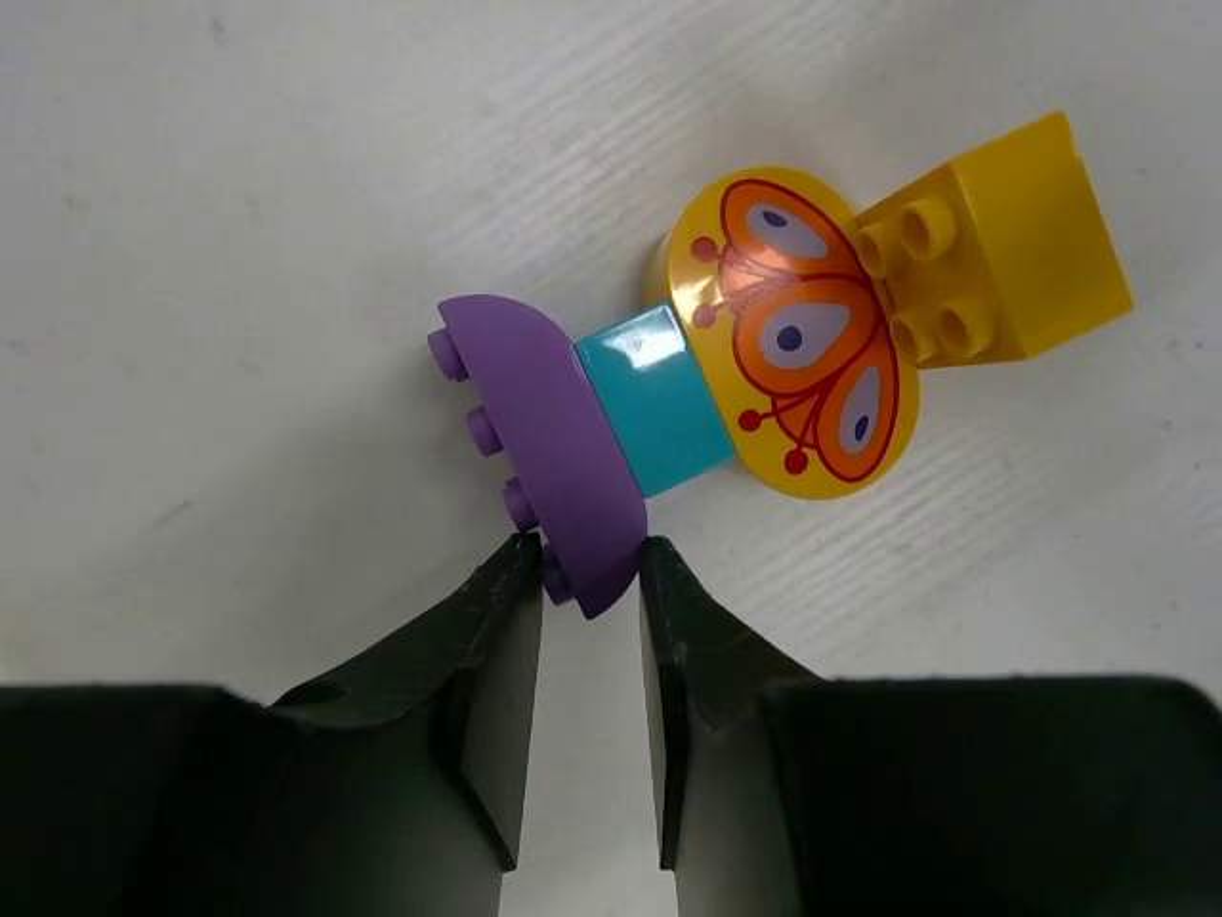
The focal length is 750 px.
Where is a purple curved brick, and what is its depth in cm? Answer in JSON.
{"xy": [499, 342], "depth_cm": 13.3}
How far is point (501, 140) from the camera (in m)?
0.155
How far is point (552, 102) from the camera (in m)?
0.155
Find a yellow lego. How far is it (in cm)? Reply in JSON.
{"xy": [990, 256], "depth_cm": 10.8}
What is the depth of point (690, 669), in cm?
8.0
